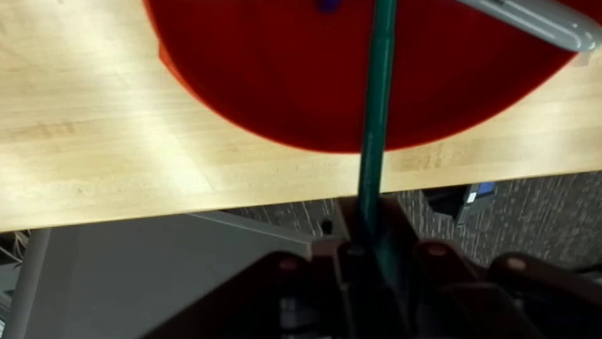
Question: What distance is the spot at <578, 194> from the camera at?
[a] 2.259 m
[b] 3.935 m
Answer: [a] 2.259 m

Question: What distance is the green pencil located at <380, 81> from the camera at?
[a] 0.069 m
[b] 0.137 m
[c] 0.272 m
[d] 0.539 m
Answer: [b] 0.137 m

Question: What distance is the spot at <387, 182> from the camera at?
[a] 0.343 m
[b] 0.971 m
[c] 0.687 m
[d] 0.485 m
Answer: [a] 0.343 m

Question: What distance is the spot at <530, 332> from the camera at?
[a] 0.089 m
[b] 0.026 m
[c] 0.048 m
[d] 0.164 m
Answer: [a] 0.089 m

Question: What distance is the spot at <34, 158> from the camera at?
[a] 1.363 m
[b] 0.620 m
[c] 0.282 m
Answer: [c] 0.282 m

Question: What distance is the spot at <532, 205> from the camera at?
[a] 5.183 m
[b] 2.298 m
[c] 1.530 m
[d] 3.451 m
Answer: [b] 2.298 m

